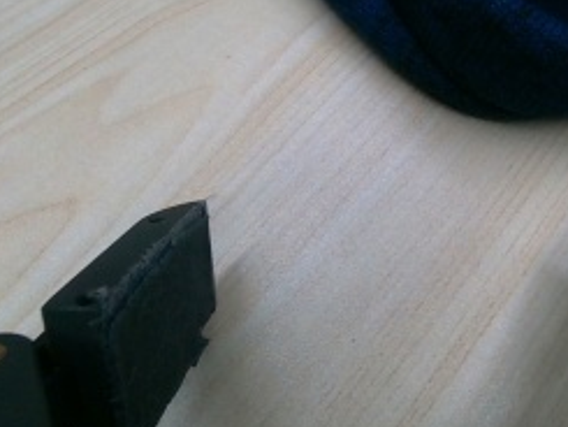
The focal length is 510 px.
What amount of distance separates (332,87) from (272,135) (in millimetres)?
22

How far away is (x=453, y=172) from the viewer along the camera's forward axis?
119 mm

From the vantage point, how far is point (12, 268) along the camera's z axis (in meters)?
0.12

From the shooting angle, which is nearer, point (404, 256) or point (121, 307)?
point (121, 307)

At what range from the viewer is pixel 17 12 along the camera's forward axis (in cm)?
15.9

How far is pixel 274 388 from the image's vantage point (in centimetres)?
10.3

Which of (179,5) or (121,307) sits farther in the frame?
(179,5)

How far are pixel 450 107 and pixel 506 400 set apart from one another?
0.07m

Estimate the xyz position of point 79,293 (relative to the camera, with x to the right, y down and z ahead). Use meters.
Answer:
(-0.024, 0.010, 0.067)

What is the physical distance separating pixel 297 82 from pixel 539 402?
96 millimetres

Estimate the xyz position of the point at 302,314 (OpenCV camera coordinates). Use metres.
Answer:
(0.004, 0.021, 0.109)

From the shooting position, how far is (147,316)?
0.07 m

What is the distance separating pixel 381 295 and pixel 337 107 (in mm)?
52

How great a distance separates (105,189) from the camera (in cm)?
12.9

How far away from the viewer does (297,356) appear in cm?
10.5

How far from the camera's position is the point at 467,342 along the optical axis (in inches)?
3.98

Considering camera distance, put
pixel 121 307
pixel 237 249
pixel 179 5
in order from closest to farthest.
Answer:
pixel 121 307 < pixel 237 249 < pixel 179 5

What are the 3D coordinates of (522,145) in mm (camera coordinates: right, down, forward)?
(61, -17, 119)

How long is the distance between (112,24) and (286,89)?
57 millimetres

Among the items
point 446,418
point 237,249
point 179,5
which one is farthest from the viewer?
point 179,5

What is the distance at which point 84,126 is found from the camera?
0.451 feet

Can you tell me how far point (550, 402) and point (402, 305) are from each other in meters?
0.04
